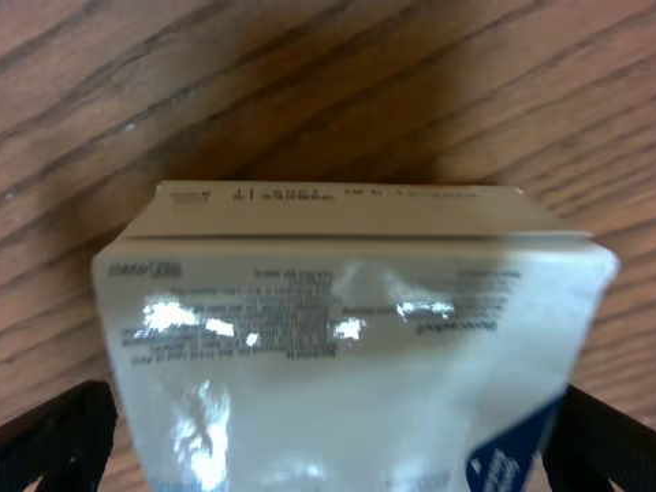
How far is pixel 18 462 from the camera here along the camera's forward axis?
67mm

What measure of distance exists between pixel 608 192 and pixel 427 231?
0.07m

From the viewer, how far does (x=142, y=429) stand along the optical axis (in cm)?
7.8

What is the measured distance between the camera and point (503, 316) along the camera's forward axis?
7.5 centimetres

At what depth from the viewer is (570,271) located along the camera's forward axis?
7.1 centimetres

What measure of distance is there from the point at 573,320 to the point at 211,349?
0.199 ft

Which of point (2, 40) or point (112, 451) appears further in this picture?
point (112, 451)

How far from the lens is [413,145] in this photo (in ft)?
0.34

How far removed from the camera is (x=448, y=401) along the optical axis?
8.4 cm

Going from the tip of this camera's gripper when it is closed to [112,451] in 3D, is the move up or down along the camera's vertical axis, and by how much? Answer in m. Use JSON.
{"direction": "down", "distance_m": 0.029}

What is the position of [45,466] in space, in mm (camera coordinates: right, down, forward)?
(-48, 38, 74)

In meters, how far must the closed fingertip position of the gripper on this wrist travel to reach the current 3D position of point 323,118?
0.06

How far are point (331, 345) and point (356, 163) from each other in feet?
0.15

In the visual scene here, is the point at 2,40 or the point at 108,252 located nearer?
the point at 108,252

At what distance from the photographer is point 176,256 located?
6.5 centimetres

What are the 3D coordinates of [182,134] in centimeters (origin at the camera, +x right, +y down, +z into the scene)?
(-3.2, -2.5, 9.7)

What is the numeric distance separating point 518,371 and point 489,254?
25mm

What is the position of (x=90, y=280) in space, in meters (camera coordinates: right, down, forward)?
(-0.060, 0.009, 0.110)

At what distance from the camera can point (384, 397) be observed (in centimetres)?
8.2

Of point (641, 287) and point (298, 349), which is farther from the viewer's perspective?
point (641, 287)

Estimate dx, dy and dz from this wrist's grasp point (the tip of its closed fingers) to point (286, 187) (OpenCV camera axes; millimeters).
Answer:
(-7, -47, 2)

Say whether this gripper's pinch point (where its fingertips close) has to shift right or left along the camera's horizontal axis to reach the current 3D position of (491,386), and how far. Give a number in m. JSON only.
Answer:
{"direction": "right", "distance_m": 0.032}

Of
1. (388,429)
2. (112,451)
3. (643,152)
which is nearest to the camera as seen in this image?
(388,429)

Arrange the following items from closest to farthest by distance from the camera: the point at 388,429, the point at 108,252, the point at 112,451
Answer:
the point at 108,252 → the point at 388,429 → the point at 112,451

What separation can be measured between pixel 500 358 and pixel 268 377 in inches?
1.61

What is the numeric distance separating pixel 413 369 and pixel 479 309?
0.02 meters

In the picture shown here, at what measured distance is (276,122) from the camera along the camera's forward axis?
9.7 centimetres
